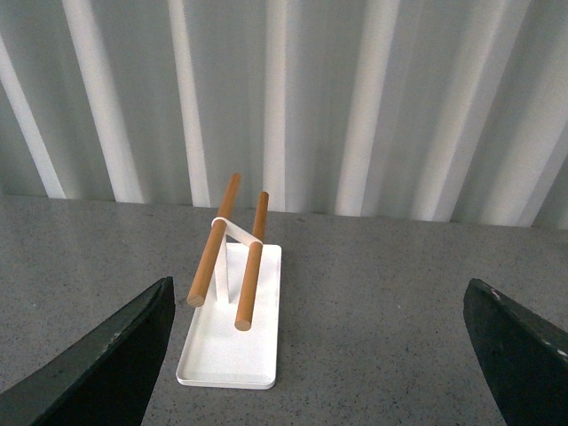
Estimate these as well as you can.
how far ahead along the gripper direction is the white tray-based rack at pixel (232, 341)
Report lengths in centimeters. 22.1 cm.
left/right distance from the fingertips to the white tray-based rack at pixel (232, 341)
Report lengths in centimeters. Left: 7.1 cm.
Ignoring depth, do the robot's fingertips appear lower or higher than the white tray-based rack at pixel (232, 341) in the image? Higher.
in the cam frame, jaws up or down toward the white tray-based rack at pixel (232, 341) Down.
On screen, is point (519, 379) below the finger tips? Yes.
